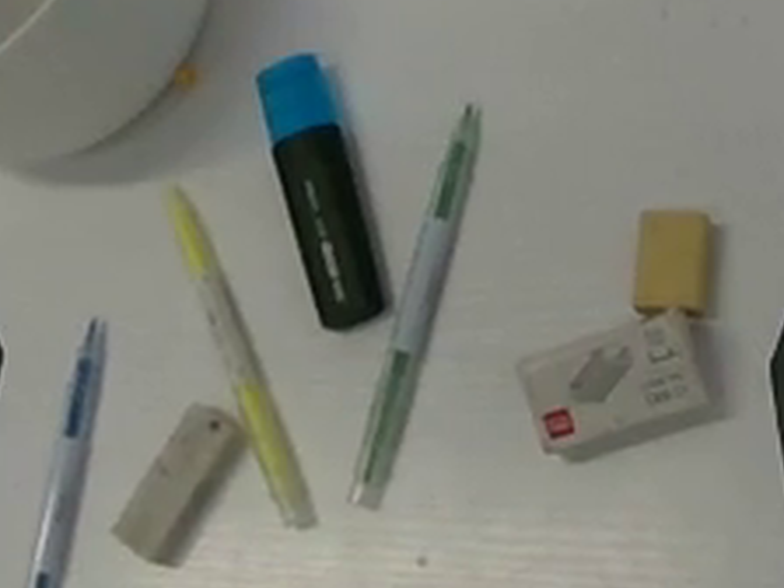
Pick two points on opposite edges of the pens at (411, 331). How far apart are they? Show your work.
True span ~ 14.4 cm
Edge pixels: (364, 506), (472, 107)
Span in the image = sqrt((472 - 364)**2 + (506 - 107)**2) = 413 px
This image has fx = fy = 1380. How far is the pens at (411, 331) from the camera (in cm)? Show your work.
Depth = focal length * true span / span in the image = 1380 * 14.4 / 413 = 48.1 cm
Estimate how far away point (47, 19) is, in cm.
46.2
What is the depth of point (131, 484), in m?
0.493
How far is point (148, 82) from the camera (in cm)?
51.8
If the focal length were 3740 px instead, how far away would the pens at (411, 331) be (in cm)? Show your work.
Depth = focal length * true span / span in the image = 3740 * 14.4 / 413 = 130.4 cm
